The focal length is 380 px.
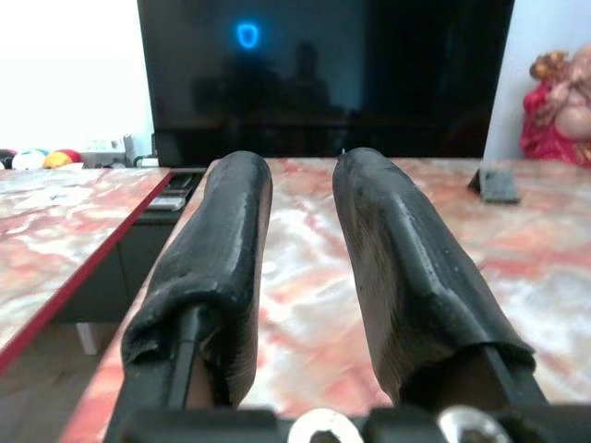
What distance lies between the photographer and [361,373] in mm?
288

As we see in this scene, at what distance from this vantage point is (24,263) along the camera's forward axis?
434mm

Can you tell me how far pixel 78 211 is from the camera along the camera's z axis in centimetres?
60.2

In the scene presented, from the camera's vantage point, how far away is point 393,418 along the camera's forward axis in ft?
0.18

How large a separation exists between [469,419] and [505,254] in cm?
48.2

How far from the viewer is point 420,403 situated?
7.8cm

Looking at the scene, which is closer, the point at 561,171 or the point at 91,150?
the point at 561,171

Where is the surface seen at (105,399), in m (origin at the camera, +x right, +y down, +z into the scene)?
(-0.138, 0.132, 0.270)

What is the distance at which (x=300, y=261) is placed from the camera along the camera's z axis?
0.45 m

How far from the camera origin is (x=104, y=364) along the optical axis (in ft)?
0.99

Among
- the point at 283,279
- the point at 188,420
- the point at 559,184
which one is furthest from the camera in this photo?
the point at 559,184

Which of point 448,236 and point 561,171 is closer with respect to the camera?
point 448,236

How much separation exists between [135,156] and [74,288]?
3.084 ft

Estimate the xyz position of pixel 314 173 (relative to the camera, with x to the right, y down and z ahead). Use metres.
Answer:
(0.040, -0.096, 0.819)

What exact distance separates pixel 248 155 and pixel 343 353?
0.26m

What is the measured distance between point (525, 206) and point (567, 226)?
0.10 meters

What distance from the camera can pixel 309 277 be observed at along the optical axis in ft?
1.36

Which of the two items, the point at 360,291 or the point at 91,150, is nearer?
the point at 360,291

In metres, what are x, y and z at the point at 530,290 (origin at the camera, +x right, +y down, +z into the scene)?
(0.250, 0.078, 0.397)

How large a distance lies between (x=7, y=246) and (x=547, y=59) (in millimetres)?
1405

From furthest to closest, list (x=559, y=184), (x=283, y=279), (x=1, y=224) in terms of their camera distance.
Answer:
(x=559, y=184), (x=1, y=224), (x=283, y=279)

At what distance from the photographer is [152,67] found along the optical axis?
102.5 centimetres

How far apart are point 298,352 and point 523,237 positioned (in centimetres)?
39.3
